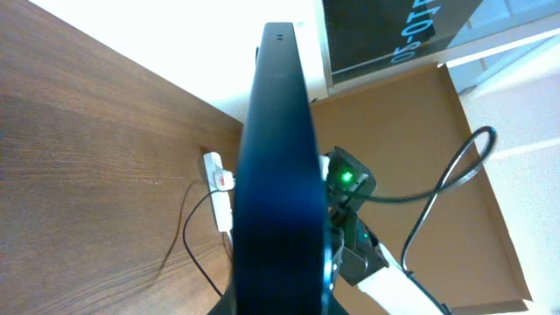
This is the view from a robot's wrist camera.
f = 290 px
* **the spot at [367, 16] minus the spot at [151, 15] depth:** 24 cm
* **the spot at [471, 196] minus the spot at [263, 13] depth:** 43 cm
* **the spot at [472, 267] minus the spot at [146, 90] depth:** 33 cm
* **camera range to the spot at [217, 99]:** 84 cm
